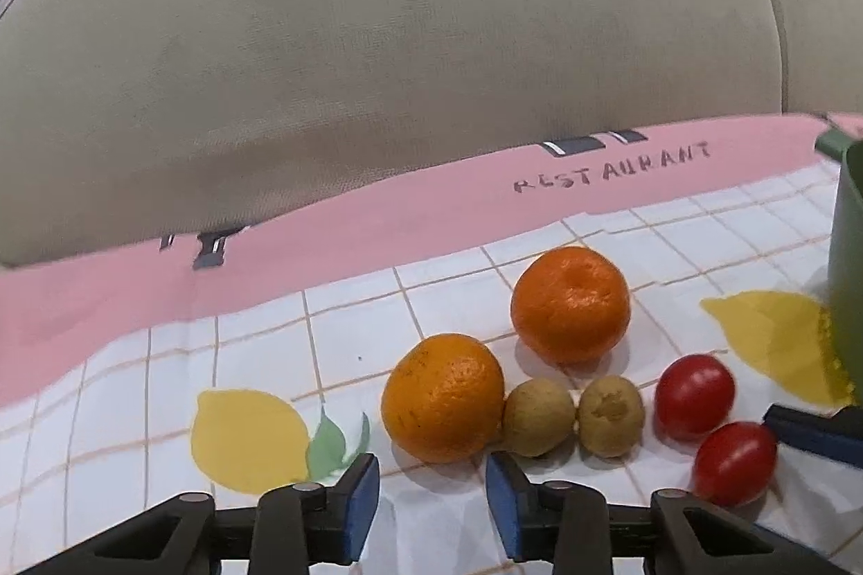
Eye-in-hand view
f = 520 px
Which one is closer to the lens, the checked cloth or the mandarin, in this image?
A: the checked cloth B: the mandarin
B
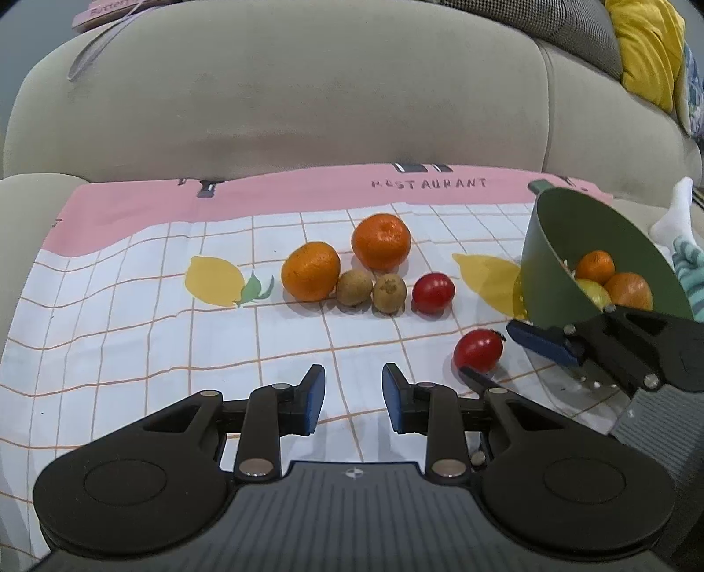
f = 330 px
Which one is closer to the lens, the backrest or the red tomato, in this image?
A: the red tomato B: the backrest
A
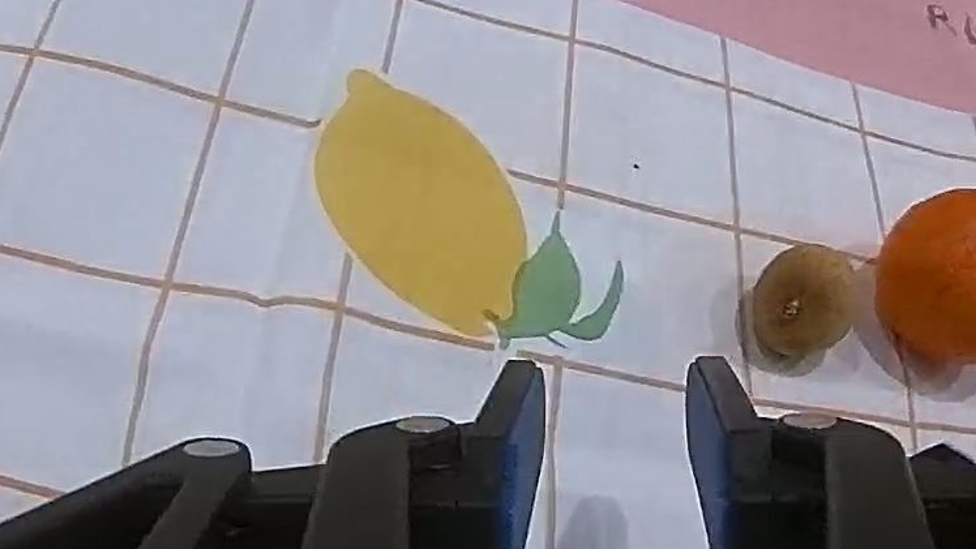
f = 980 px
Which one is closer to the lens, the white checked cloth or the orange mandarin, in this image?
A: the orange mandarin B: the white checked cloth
B
